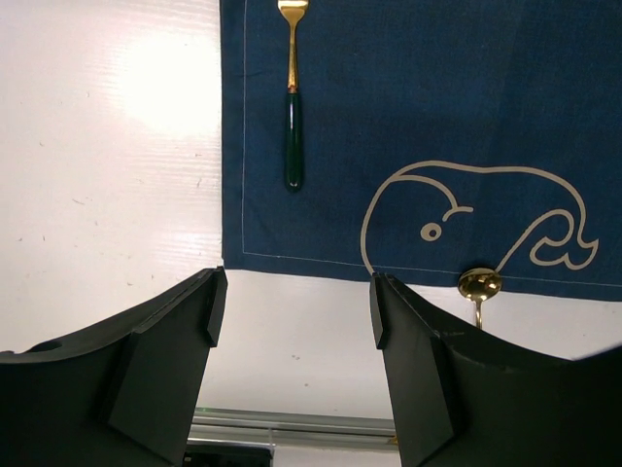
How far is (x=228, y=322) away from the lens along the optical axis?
40.2 centimetres

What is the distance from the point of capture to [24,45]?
0.30 metres

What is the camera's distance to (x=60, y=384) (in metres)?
0.06

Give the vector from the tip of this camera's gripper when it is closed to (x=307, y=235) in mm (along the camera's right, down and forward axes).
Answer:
(3, -18, 212)

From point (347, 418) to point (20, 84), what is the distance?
468mm

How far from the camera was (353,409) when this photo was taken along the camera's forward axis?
44.8 cm

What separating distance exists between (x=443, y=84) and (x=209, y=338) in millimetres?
277

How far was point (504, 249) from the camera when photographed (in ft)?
1.20

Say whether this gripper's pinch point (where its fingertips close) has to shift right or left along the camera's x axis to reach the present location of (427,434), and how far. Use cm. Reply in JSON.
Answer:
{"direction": "right", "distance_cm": 3.2}

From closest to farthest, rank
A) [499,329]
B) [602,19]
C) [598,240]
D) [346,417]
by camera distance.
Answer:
1. [602,19]
2. [598,240]
3. [499,329]
4. [346,417]

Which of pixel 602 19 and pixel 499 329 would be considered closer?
pixel 602 19

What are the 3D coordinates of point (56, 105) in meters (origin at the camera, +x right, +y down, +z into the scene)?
(-0.216, -0.112, 0.320)

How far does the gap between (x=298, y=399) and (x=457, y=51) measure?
38.7 cm

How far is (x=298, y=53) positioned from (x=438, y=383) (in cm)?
28.9

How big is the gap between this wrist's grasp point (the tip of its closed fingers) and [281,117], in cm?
20.9

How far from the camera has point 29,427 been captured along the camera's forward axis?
56 millimetres

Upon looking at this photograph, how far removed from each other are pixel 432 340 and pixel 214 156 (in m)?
0.29

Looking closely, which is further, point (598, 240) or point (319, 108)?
point (598, 240)

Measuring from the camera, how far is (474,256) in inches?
14.51

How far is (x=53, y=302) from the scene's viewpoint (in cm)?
39.4

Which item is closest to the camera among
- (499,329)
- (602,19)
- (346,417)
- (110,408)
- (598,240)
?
(110,408)

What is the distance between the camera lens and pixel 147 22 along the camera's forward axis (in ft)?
0.97

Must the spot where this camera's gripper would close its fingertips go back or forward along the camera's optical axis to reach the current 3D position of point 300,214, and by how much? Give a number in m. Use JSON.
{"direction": "forward", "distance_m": 0.204}

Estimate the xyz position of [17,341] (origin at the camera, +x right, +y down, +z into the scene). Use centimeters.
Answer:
(-32.3, 11.5, 41.4)

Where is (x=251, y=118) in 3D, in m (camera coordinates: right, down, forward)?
(-0.050, -0.100, 0.321)

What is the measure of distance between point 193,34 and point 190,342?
27.0 centimetres

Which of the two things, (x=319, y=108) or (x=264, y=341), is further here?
(x=264, y=341)
